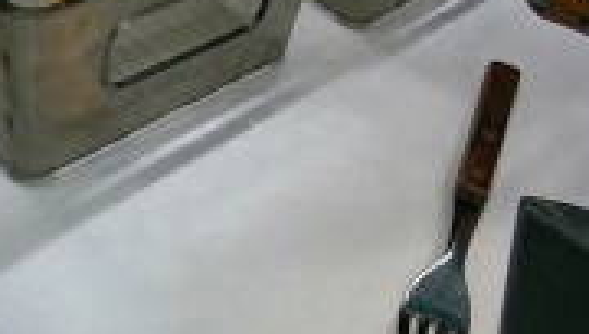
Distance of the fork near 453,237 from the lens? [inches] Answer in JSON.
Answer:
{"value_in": 11.1}
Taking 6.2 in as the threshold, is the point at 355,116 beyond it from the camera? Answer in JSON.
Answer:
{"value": true}
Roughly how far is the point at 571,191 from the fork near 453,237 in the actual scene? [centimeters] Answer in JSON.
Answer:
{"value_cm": 7.5}
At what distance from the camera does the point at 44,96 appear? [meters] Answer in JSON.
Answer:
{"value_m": 0.224}
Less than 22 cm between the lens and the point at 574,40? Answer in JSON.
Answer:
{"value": false}
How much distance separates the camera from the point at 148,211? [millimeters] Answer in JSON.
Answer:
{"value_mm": 258}
